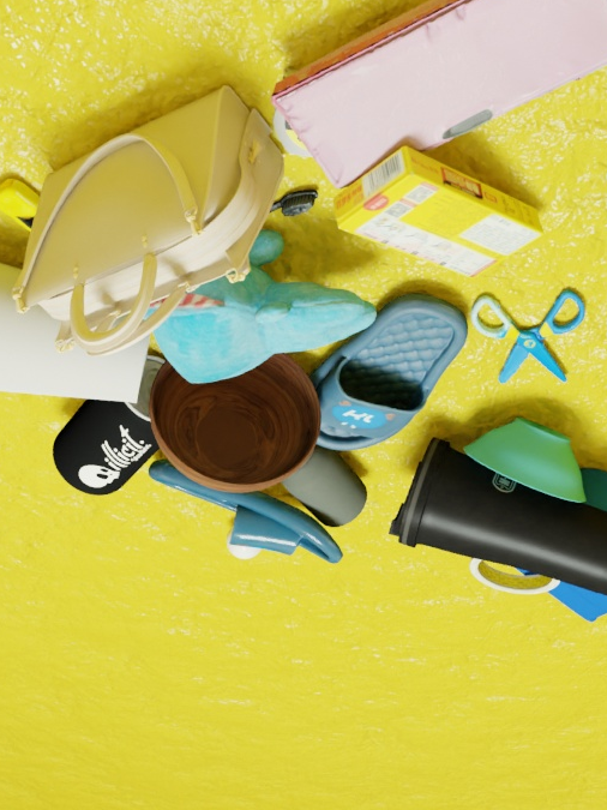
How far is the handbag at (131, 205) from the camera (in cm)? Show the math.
Opposite edges: (16, 304), (278, 148)
True size ≈ 21.4 cm
Size in pixels = sqrt((278 - 16)^2 + (304 - 148)^2) = 305 px
Focal length ≈ 1100 px
Depth = focal length * true size / size in pixels = 1100 * 21.4 / 305 = 77.2 cm
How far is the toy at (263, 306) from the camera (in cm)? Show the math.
Opposite edges: (154, 337), (375, 311)
True size ≈ 17.6 cm
Size in pixels = sqrt((375 - 154)^2 + (337 - 311)^2) = 223 px
Depth = focal length * true size / size in pixels = 1100 * 17.6 / 223 = 86.8 cm
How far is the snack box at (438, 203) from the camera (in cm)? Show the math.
Opposite edges: (353, 182), (527, 244)
True size ≈ 13.5 cm
Size in pixels = sqrt((527 - 353)^2 + (244 - 182)^2) = 185 px
Depth = focal length * true size / size in pixels = 1100 * 13.5 / 185 = 80.3 cm
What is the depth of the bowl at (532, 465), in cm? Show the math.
Opposite edges: (464, 447), (586, 497)
True size ≈ 12.1 cm
Size in pixels = sqrt((586 - 464)^2 + (497 - 447)^2) = 132 px
Depth = focal length * true size / size in pixels = 1100 * 12.1 / 132 = 100.8 cm
